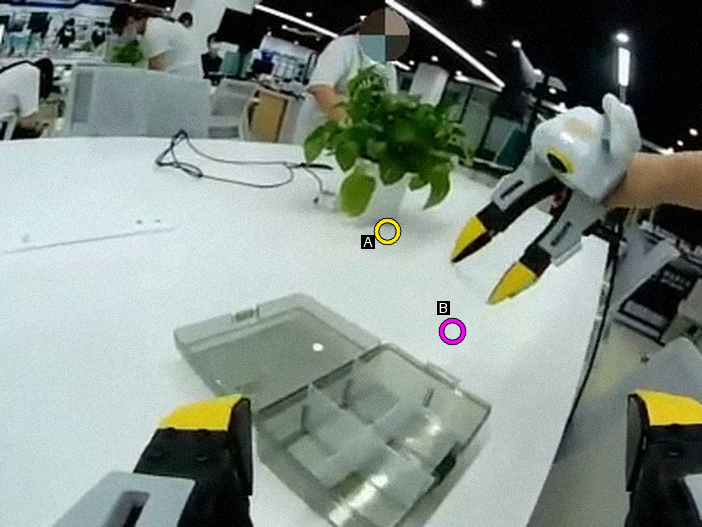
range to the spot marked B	1.5 feet
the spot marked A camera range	2.5 feet
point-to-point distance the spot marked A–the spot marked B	1.1 feet
